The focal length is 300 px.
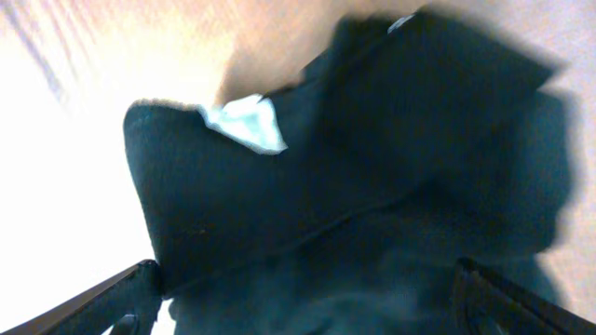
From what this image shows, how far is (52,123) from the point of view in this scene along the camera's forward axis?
0.18 meters

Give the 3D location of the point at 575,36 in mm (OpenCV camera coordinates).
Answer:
(234, -111, 255)

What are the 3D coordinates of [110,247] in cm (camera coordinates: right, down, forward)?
(-11.8, 5.0, 18.6)

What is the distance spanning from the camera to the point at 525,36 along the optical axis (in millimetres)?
244

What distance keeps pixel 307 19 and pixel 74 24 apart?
14.2 centimetres

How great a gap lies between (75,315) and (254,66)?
16.9cm

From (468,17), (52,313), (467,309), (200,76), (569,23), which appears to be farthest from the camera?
(569,23)

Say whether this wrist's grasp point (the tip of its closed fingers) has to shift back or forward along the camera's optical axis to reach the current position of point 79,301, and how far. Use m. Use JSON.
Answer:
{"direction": "back", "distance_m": 0.029}

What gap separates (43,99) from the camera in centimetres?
17.5

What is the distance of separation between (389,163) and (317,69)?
0.07 metres

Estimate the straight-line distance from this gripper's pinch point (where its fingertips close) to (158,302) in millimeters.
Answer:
44

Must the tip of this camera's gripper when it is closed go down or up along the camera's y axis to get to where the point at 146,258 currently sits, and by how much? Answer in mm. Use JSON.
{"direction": "down", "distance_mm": 24}

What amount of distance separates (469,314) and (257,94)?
0.539 feet

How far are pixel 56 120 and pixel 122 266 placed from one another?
0.316 ft

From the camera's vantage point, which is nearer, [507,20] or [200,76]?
[200,76]

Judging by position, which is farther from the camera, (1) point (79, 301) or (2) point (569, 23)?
(2) point (569, 23)

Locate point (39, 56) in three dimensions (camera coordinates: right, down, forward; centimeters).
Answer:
(-15.1, -6.5, 17.3)

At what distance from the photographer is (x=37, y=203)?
0.579 feet

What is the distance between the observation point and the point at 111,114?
183 millimetres

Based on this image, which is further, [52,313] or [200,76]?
[200,76]

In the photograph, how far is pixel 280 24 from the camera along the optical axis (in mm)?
200

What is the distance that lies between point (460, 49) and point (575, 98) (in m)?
0.17

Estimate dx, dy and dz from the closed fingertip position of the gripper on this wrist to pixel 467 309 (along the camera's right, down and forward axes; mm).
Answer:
(49, 7, -9)

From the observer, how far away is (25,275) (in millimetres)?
177

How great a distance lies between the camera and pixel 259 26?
198 mm

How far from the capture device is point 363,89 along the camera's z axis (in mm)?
173

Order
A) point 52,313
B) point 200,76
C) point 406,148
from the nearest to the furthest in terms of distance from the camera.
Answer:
point 52,313
point 406,148
point 200,76
